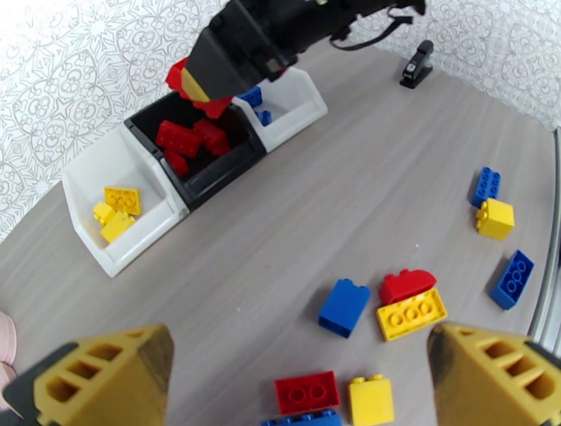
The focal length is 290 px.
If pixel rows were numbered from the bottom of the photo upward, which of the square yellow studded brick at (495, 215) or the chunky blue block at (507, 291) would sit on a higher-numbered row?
the square yellow studded brick
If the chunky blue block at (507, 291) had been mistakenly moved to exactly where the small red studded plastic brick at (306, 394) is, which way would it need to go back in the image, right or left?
right
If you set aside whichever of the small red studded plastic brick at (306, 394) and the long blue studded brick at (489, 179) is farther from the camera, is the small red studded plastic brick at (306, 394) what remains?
yes
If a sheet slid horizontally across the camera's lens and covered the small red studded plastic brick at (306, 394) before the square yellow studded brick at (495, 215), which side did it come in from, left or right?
left
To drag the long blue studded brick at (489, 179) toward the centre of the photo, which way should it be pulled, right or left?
left
